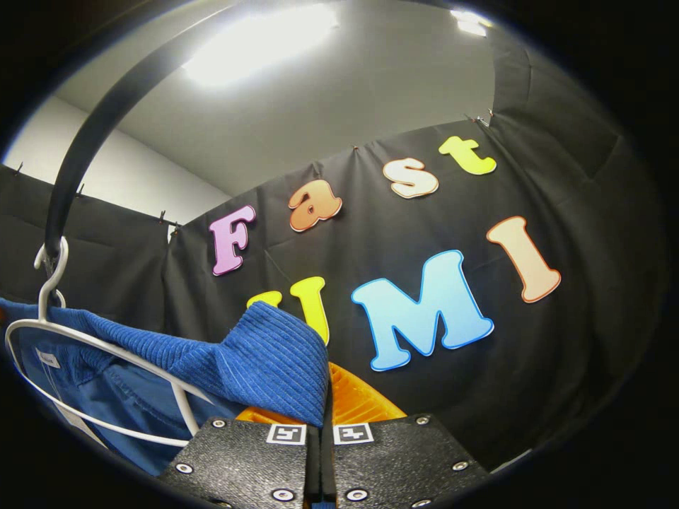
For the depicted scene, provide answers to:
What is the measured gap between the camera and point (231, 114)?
1709mm

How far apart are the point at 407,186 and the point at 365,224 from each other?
0.25 metres

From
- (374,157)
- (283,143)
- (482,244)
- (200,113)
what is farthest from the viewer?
(283,143)

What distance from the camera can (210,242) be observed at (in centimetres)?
104.2

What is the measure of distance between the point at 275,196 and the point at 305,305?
626 millimetres

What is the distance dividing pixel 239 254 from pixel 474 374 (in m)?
1.05

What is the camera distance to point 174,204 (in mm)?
1741

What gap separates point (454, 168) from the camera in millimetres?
799

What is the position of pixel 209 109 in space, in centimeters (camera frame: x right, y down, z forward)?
(-124.3, -167.3, 153.2)

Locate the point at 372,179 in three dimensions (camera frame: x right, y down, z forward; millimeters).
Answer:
(143, -354, 906)

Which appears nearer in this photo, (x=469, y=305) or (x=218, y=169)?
(x=469, y=305)

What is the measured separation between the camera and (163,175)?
67.75 inches

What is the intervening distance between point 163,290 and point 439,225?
1.33 meters

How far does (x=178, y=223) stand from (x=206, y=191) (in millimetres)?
1316

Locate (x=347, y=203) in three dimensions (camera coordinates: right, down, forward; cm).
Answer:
(3.5, -23.5, 90.4)

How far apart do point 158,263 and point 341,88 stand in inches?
94.02

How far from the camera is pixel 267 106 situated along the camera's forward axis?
1.76m

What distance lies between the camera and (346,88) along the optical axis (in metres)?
1.75

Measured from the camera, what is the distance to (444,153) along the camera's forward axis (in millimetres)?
842

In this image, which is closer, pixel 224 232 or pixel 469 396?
pixel 469 396

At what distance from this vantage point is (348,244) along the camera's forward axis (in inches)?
32.50

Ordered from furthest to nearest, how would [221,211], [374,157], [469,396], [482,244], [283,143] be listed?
[283,143]
[221,211]
[374,157]
[482,244]
[469,396]
